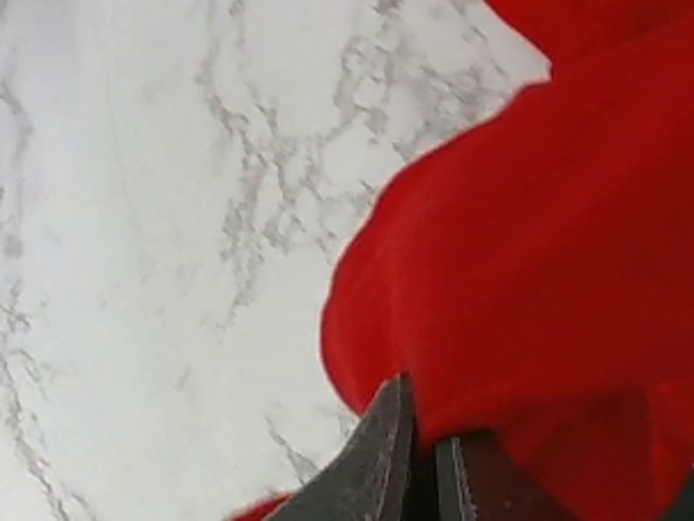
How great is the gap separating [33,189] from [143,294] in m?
0.09

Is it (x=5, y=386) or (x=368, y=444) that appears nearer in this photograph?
(x=368, y=444)

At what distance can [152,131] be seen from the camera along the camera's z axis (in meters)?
0.47

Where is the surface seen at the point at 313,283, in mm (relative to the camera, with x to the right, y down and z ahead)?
(-15, 11, 427)

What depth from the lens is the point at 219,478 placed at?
44.8 cm

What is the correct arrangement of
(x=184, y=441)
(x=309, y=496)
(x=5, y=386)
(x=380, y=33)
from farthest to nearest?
(x=5, y=386) → (x=184, y=441) → (x=380, y=33) → (x=309, y=496)

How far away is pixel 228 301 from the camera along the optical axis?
1.465 feet

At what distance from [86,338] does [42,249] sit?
0.180 ft

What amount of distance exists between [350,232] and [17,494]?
242mm

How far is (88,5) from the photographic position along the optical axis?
484mm

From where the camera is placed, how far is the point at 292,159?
0.43 meters

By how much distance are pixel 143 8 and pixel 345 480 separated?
41.3cm

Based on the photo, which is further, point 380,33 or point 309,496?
point 380,33

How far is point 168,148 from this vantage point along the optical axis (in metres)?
0.46

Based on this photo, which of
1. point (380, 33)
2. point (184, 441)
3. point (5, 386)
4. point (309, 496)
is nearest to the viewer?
point (309, 496)

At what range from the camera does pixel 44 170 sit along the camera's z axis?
1.623ft

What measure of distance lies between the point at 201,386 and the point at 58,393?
8.9cm

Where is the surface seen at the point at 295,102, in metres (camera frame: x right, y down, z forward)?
(-0.024, -0.075, 0.432)

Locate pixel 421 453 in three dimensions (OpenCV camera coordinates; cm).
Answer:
(1.0, 2.5, 11.4)

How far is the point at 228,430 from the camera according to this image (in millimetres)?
446

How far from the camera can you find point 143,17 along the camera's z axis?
1.538ft

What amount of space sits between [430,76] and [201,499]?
0.23 m
